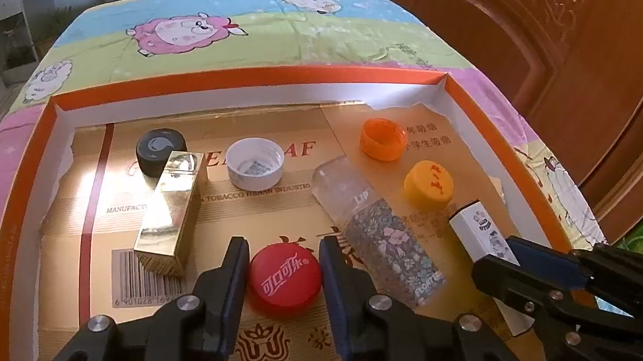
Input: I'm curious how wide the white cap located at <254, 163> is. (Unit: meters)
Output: 0.030m
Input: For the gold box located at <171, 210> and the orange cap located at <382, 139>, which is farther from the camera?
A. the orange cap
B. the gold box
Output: A.
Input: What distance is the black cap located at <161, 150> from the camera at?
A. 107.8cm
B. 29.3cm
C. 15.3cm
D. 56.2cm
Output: C.
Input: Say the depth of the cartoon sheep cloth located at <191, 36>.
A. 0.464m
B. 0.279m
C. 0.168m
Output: B.
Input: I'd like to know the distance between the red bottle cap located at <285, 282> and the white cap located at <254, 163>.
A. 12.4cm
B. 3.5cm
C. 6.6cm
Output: C.
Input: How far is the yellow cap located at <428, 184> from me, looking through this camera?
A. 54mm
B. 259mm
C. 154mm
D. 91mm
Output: C.
